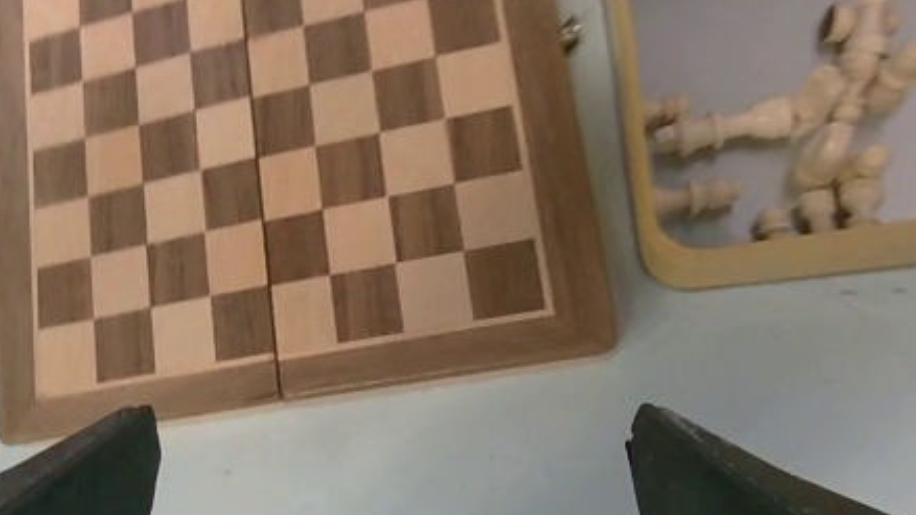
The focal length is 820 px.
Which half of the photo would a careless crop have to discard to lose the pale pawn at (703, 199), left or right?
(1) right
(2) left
(1)
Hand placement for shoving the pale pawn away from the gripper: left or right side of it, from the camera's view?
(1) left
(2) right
(1)
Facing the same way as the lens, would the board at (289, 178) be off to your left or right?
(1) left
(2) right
(1)
